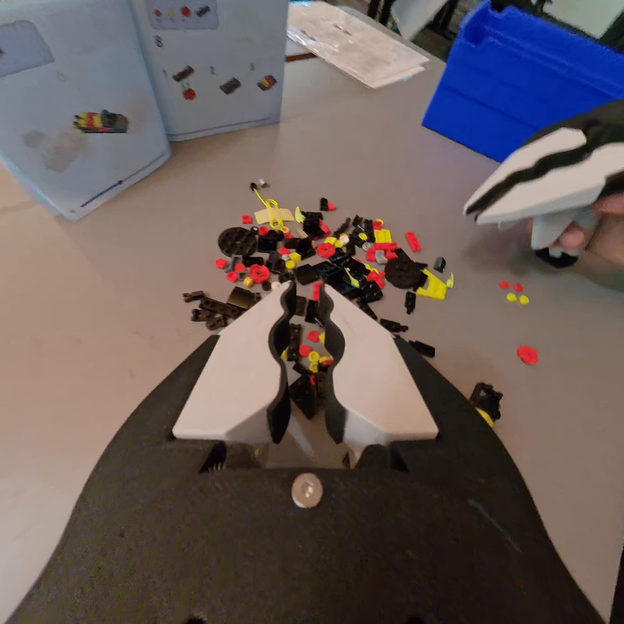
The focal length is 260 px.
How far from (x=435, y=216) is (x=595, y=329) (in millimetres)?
187

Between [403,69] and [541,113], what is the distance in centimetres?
27.5

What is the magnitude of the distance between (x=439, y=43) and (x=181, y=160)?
155.33 inches

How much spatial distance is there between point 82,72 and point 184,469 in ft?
0.856

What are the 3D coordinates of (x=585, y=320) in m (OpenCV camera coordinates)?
(0.266, 0.009, 0.255)

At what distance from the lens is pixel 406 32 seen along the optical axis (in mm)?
2281

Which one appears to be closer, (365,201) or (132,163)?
(132,163)

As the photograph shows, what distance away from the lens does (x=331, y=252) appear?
232 mm

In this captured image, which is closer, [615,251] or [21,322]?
[21,322]

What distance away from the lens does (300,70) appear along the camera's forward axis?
397 mm

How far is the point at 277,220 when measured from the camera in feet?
0.786

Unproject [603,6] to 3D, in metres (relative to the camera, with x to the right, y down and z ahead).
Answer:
(3.750, -3.943, 3.373)

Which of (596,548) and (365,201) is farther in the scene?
(365,201)

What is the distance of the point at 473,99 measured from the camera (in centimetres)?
33.3

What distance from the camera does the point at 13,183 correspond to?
208mm

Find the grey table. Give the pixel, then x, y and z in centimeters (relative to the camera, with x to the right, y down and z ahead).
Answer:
(101, 320), at (-13.8, 0.6, 17.2)

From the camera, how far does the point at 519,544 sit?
0.153 ft

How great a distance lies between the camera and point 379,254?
0.784ft
